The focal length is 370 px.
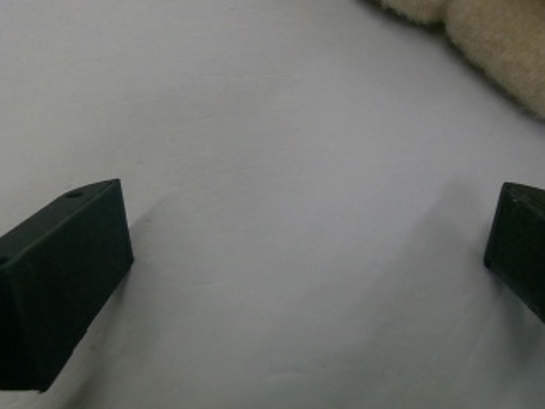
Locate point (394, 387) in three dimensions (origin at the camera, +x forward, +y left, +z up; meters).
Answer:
(0.085, -0.029, -0.043)

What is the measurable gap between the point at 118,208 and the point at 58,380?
43mm

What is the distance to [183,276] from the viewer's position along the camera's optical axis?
9.6 cm

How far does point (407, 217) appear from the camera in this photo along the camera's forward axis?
0.103 meters

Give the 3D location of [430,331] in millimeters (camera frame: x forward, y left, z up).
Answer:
(90, -39, -32)

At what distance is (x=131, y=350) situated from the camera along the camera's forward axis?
0.089 m

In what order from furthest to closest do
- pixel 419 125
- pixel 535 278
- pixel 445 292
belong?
pixel 419 125 > pixel 445 292 > pixel 535 278

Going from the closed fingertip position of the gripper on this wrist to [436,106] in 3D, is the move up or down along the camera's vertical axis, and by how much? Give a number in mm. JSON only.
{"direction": "up", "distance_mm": 27}

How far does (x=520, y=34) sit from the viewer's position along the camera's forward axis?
107mm

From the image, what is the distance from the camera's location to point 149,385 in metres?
0.086

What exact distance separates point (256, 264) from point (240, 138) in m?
0.040

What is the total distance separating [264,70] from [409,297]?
0.276 ft

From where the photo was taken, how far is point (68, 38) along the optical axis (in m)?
0.130

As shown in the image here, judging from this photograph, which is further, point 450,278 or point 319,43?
point 319,43

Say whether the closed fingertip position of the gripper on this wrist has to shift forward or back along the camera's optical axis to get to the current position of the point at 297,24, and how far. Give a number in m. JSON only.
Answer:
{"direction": "forward", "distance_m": 0.025}

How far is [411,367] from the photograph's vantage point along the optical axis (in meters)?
0.087

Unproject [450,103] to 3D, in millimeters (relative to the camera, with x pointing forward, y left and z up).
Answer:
(119, -58, 33)

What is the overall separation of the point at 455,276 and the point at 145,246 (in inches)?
3.26

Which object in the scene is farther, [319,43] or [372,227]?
[319,43]

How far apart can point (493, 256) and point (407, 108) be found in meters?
0.053

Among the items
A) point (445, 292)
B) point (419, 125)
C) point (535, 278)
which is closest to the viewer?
point (535, 278)

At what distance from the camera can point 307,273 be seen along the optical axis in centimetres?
9.6

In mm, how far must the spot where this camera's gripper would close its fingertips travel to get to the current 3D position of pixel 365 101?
38

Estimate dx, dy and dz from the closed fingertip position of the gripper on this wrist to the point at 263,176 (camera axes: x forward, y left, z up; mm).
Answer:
(1, 11, 4)

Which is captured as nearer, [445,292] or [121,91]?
[445,292]

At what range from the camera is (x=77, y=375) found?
0.087 m
